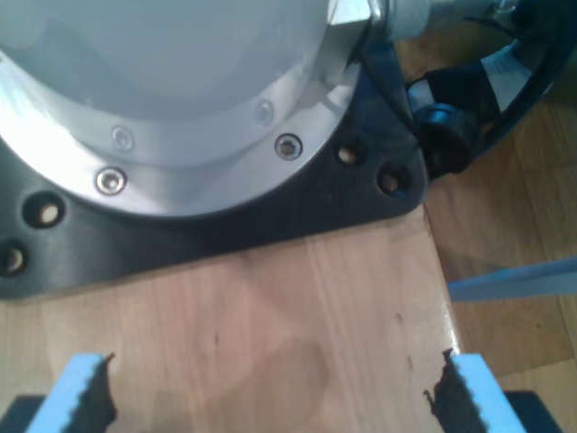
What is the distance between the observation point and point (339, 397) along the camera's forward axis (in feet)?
0.58

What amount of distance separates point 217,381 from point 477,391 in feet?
0.29

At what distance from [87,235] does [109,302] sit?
22mm

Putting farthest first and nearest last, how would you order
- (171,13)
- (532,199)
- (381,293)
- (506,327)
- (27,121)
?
(532,199) → (506,327) → (381,293) → (27,121) → (171,13)

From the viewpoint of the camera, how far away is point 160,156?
4.95 inches

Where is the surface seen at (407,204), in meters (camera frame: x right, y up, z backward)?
(0.039, 0.004, -0.186)

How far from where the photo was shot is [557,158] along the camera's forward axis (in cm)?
101.0

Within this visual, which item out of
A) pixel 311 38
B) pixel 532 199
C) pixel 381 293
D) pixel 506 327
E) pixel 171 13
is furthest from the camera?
pixel 532 199

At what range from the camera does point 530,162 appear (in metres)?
1.00

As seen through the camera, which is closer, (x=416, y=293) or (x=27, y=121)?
(x=27, y=121)

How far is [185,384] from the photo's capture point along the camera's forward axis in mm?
174

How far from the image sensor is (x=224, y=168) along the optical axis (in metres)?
0.14

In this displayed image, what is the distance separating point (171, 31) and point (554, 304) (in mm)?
986

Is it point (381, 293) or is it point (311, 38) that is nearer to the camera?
point (311, 38)

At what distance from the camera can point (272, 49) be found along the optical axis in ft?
0.29

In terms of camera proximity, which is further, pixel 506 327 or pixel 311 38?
pixel 506 327

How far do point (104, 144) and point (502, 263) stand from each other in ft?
3.08

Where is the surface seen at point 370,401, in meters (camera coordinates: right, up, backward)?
(0.026, -0.058, -0.179)

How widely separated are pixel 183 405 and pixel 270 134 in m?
0.09

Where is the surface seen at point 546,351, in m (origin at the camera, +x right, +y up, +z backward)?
(0.418, -0.218, -0.923)

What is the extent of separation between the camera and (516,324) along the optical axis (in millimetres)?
921

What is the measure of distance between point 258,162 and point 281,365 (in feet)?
0.22

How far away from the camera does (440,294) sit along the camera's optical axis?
18.8 cm
